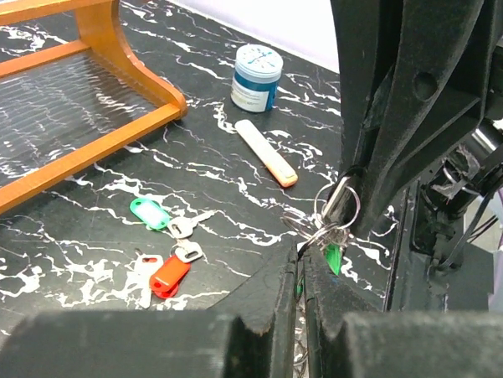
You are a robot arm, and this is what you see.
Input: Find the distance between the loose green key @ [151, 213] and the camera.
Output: About 37.9 centimeters.
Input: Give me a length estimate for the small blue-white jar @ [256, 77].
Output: About 9.1 centimeters.
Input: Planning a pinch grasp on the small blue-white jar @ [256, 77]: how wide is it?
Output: About 6.1 centimeters.
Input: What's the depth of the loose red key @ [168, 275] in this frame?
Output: About 33.9 centimeters.
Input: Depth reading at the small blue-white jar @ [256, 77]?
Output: About 48.3 centimeters.
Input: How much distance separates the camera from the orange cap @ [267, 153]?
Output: About 46.5 centimeters.
